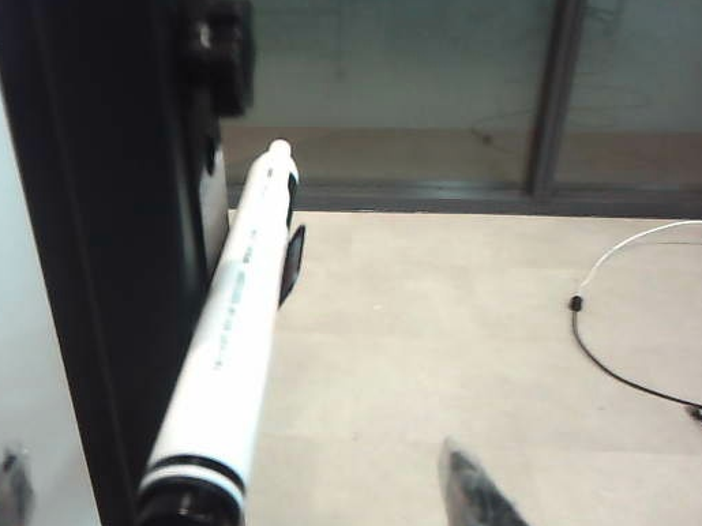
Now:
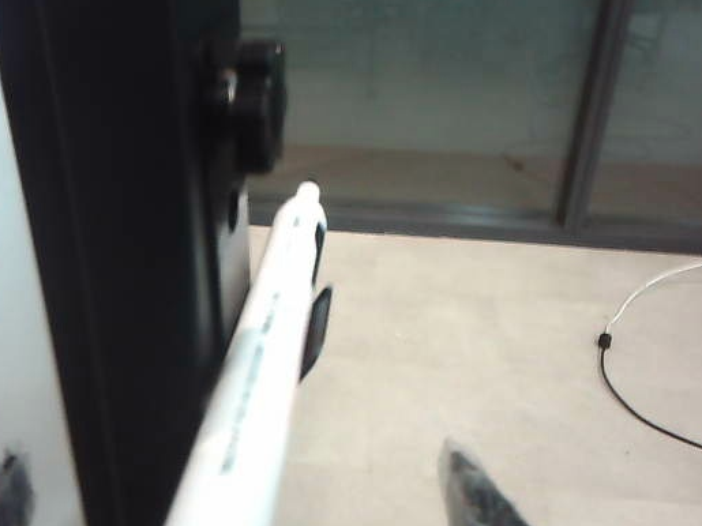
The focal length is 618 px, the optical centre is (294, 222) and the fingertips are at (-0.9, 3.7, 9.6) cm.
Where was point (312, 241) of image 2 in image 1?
[286, 189]
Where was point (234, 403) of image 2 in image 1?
[221, 317]
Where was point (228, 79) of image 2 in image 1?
[200, 30]
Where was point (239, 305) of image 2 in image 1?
[220, 245]
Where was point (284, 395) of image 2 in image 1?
[271, 315]
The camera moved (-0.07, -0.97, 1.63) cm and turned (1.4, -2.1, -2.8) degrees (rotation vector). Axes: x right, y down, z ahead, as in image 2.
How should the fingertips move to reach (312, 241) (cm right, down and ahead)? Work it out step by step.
Match in image 1: (286, 189)
Lens distortion: small
With the camera's turn undone = (286, 189) rotated by (-1.4, 2.1, 2.8) degrees = (310, 204)
Shift in y = 204 − 241 = -37 px
Pixels from centre = 204 − 222 = -18 px
Depth = (focal length × move down − pixels from centre × move ahead) / shift = (618 × (-0.97) − (-18) × 1.63) / (-37) = (-599.46 − (-29.34)) / (-37) = -570.12 / (-37) = 15.4 cm
Right of the camera = (x − centre x) × depth / focal length = (312 − 294) × 15.4 / 618 = 0.4 cm
Down from the camera = (y − centre y) × depth / focal length = (241 − 222) × 15.4 / 618 = 0.5 cm
From the fingertips = (right, down, depth) − fingertips = (0.4, 0.5, 15.4) − (-0.9, 3.7, 9.6) = (1.3, -3.2, 5.8) cm
Between the fingers? no
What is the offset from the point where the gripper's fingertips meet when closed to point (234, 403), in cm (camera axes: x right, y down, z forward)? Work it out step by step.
Match in image 1: (221, 317)
Lens distortion: small
With the camera's turn undone = (221, 317) rotated by (-1.4, 2.1, 2.8) degrees = (239, 329)
Shift in y = 329 − 403 = -74 px
Pixels from centre = 329 − 222 = 107 px
Depth = (focal length × move down − pixels from centre × move ahead) / shift = (618 × (-0.97) − 107 × 1.63) / (-74) = (-599.46 − 174.41) / (-74) = -773.87 / (-74) = 10.5 cm
Right of the camera = (x − centre x) × depth / focal length = (234 − 294) × 10.5 / 618 = -1.0 cm
Down from the camera = (y − centre y) × depth / focal length = (403 − 222) × 10.5 / 618 = 3.1 cm
From the fingertips = (right, down, depth) − fingertips = (-1.0, 3.1, 10.5) − (-0.9, 3.7, 9.6) = (-0.1, -0.6, 0.9) cm
Between the fingers? maybe
